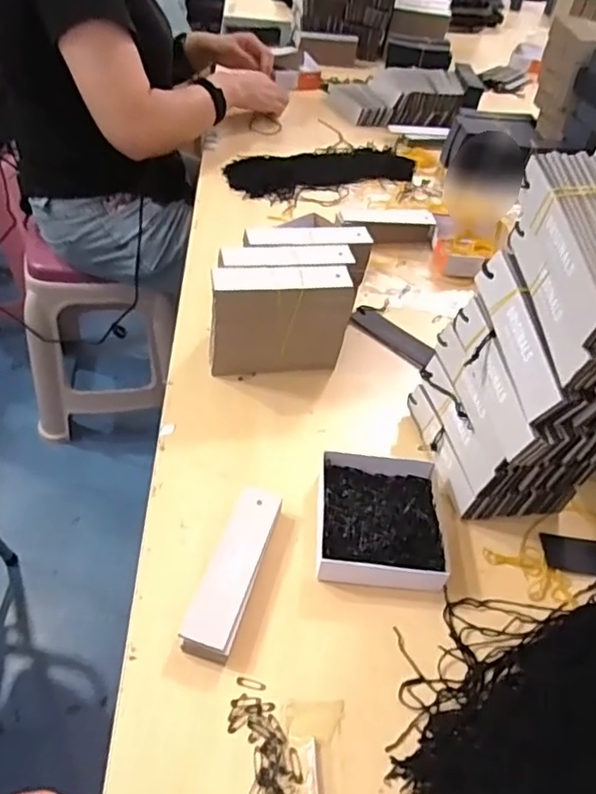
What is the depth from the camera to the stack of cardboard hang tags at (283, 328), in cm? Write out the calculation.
Edge pixels: (211, 321), (349, 321)
Physical span across the line of sight ≈ 13.2 cm
Apparent span = 349 - 211 = 138 px
Focal length ≈ 590 px
Depth = focal length * physical span / apparent span = 590 * 13.2 / 138 = 56.4 cm
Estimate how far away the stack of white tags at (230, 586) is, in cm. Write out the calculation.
Edge pixels: (259, 489), (199, 657)
Physical span across the line of sight ≈ 13.0 cm
Apparent span = sqrt((259 - 199)^2 + (657 - 489)^2) = 178 px
Depth = focal length * physical span / apparent span = 590 * 13.0 / 178 = 43.1 cm
